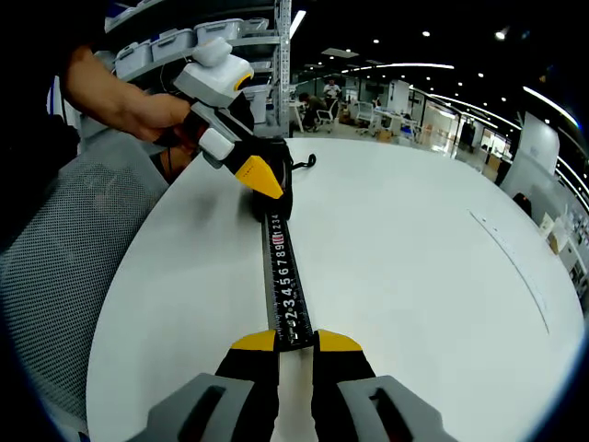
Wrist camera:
From this vantage point, how far off is the blade at [282, 276], in cm? Digits only.
15.1
Depth of the case at [286, 196] from the viewer, in cm? Digits only.
21.2
Which sits in front relative to the camera, the point at [167, 277] or the point at [395, 234]?
point at [167, 277]
Is the distance from the camera to the point at [429, 123] greater than the distance to the point at [263, 244]? (yes/no)
Yes
If you measured from the camera, would the point at [235, 301] or the point at [319, 118] be closer?
point at [235, 301]
need distance the blade at [282, 276] to the case at [286, 196]
In cm, please. Digits only.
9.7
